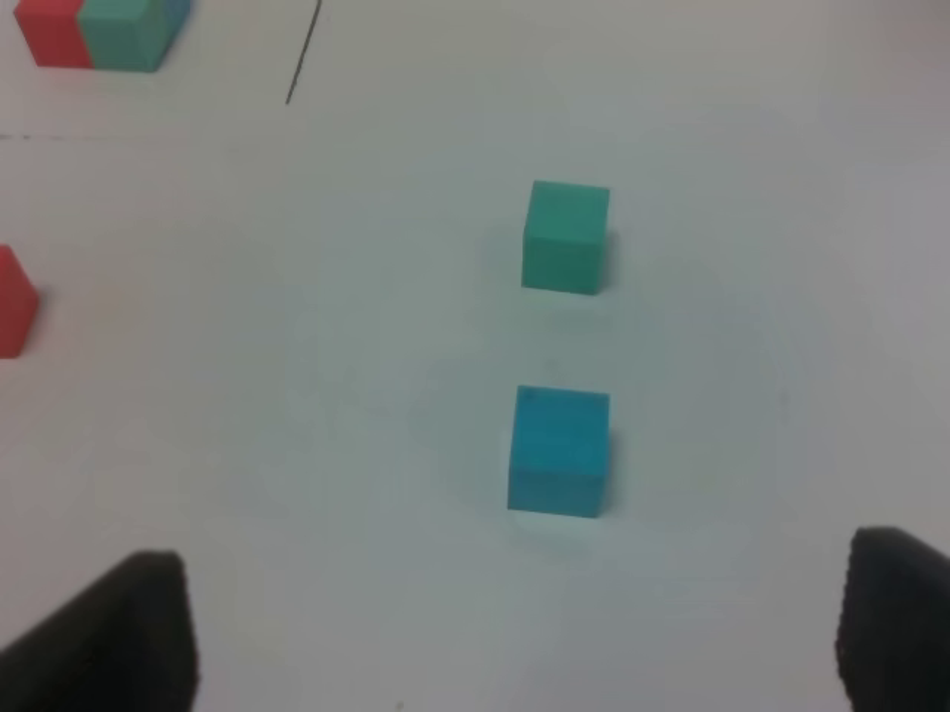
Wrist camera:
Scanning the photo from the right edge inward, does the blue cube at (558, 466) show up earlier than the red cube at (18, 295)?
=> yes
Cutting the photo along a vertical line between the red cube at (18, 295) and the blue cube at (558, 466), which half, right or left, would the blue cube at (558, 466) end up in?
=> right
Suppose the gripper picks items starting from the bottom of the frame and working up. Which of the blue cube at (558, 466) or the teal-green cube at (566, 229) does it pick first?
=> the blue cube
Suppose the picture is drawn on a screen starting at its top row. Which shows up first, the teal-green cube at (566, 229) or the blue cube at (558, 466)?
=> the teal-green cube
